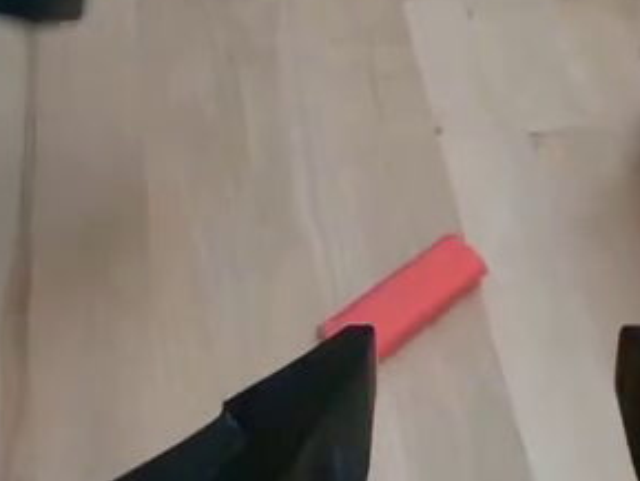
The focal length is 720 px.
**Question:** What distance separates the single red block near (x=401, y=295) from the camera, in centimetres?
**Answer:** ~29.9 cm.

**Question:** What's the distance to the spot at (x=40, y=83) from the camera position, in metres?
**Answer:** ~0.364 m.

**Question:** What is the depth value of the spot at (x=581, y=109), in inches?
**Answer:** ~14.3 in.

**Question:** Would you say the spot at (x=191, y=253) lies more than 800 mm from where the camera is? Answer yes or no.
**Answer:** No.

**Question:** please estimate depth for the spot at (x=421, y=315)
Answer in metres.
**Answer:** ~0.296 m.

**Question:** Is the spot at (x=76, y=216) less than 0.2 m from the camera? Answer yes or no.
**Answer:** No.

